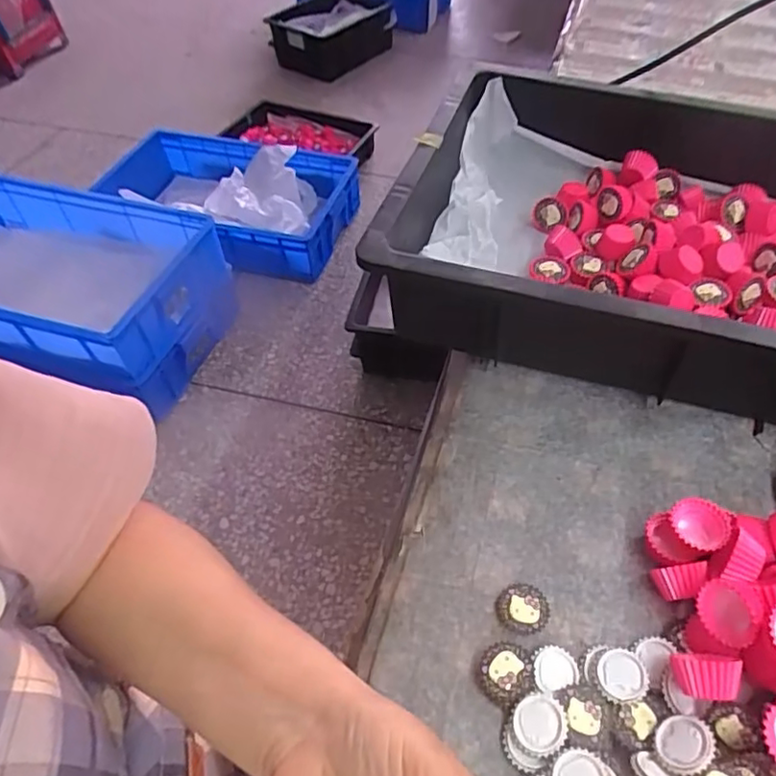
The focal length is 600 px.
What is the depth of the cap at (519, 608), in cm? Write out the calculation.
Endpoints: (495, 608), (549, 608)
Real size ≈ 3.1 cm
Size in pixels = 549 − 495 = 54 px
Distance from the camera = focal length × real size ÷ size in pixels = 600 × 3.1 ÷ 54 = 34.4 cm
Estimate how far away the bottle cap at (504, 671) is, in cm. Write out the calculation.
Endpoints: (504, 642), (504, 707)
Real size ≈ 3.4 cm
Size in pixels = 707 − 642 = 65 px
Distance from the camera = focal length × real size ÷ size in pixels = 600 × 3.4 ÷ 65 = 31.4 cm
